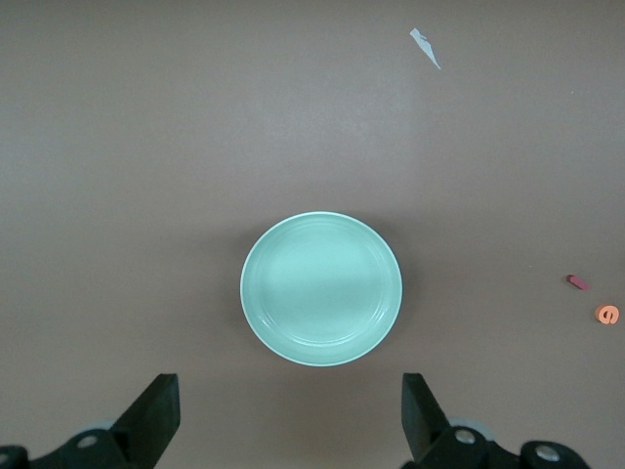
(1) How much further along its pointing direction must the tool tip go to reach the level of the green plate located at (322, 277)? Answer in cm.
Solution: Still 31.6 centimetres.
(2) Gripper-to-white paper scrap alignment offset, please. Answer in cm.
Solution: Approximately 13.1 centimetres right and 26.9 centimetres up.
(3) Is the green plate left or right of the gripper, and by how much? Answer in cm.
Solution: Should be 1.9 centimetres right.
(4) if the hand moves 40 centimetres straight ahead, does it still fall short of the white paper scrap
Answer yes or no.
Solution: no
